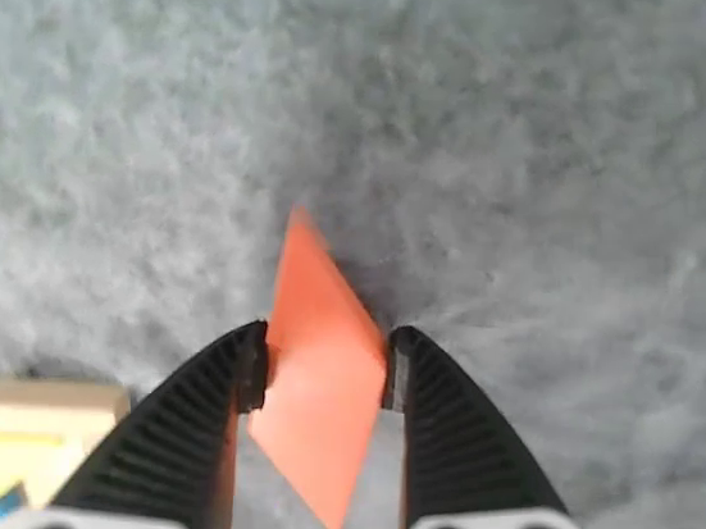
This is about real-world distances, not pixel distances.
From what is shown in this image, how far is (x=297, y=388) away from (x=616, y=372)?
0.242 ft

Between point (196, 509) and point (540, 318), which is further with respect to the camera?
point (540, 318)

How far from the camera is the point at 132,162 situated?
4.48 inches

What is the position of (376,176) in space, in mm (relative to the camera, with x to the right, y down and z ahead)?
(5, -18, 114)

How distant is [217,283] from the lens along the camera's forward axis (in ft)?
0.416

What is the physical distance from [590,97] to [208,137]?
7.2 cm

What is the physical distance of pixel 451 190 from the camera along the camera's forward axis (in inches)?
4.51

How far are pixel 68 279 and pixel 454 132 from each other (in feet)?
0.291

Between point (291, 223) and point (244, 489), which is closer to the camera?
point (291, 223)

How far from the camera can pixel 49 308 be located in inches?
5.17

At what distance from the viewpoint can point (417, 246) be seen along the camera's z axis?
121 millimetres

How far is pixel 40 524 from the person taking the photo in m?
0.071

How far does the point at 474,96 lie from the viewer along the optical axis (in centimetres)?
10.6

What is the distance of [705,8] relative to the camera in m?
0.097

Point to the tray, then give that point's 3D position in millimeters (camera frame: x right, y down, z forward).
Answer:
[16,393], at (-79, 30, 136)

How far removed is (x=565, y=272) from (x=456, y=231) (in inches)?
1.00

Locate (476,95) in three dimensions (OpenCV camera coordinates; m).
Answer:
(0.023, -0.031, 0.105)

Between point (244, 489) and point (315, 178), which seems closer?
point (315, 178)
